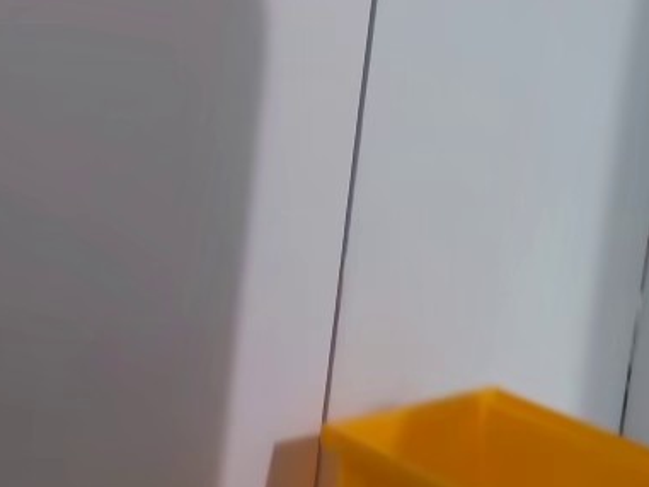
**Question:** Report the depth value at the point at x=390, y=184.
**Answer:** 53.8 centimetres

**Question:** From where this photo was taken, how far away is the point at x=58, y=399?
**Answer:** 41.7 centimetres

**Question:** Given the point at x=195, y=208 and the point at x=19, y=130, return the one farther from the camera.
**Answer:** the point at x=195, y=208

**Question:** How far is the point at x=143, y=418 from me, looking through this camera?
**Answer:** 44.9 centimetres

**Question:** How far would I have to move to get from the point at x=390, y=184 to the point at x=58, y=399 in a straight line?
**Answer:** 20.4 centimetres

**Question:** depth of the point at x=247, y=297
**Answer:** 47.6 centimetres

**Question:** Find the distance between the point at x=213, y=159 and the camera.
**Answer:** 44.7 centimetres

